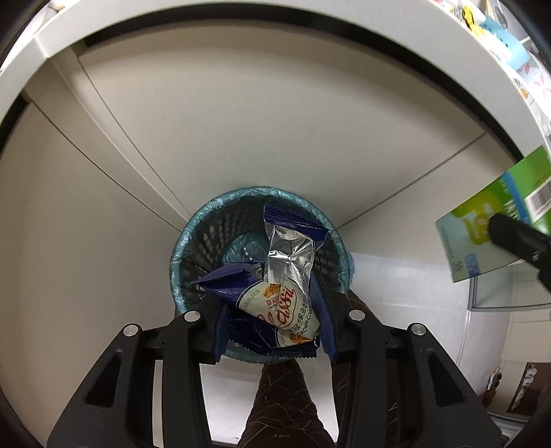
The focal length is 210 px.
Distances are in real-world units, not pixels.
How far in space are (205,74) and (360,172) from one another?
8.07 inches

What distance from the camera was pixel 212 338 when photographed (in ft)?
0.223

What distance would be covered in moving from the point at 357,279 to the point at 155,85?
89.4cm

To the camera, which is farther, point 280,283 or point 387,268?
point 387,268

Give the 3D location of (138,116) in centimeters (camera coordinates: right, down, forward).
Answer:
(-15.1, -12.4, 18.0)

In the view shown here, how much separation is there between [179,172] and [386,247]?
1.997ft

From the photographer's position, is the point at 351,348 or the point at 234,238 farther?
the point at 234,238

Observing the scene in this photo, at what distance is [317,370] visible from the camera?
0.711 meters

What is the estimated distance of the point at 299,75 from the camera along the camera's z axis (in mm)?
127

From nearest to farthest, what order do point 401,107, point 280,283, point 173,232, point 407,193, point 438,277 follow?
point 280,283 → point 401,107 → point 407,193 → point 173,232 → point 438,277

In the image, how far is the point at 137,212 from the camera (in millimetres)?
359

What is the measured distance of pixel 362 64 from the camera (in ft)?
0.343

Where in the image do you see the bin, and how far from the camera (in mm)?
(261, 248), 552 mm

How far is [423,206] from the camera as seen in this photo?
0.283 m

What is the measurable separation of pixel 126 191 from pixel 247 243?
12.59 inches

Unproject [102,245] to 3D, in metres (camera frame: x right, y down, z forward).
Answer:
(-0.270, 0.030, 0.255)

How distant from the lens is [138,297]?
39.2 cm

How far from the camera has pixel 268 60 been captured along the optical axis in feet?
0.383
